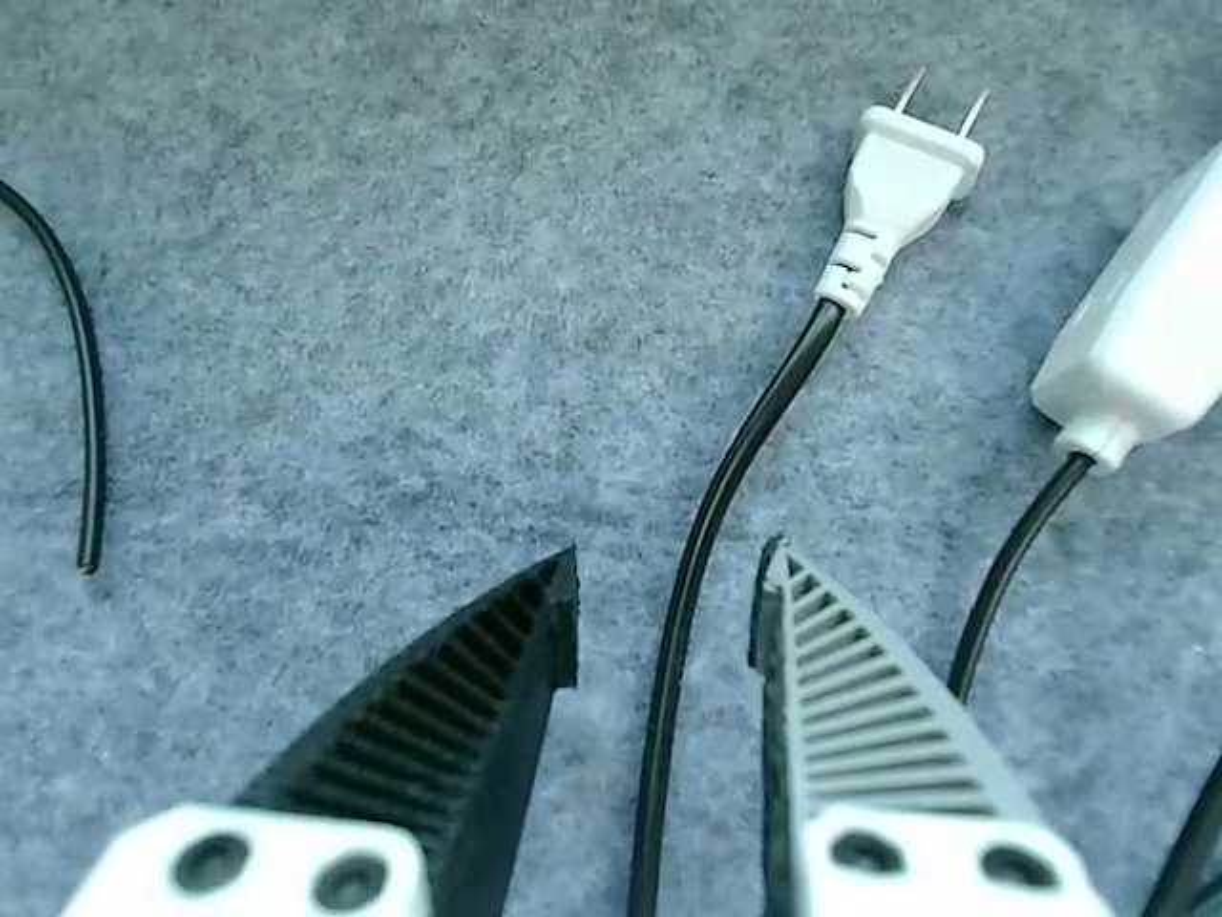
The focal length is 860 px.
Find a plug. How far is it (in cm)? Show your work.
Location: (913, 167)
Edges: (856, 315), (929, 122)
Size in pixels = sqrt((929 - 856)^2 + (315 - 122)^2) = 206 px
Physical size: about 3.7 cm
Depth = focal length * physical size / size in pixels = 860 * 3.7 / 206 = 15.4 cm
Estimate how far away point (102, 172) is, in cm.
17.7
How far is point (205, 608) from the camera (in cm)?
15.4
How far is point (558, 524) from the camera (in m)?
0.154
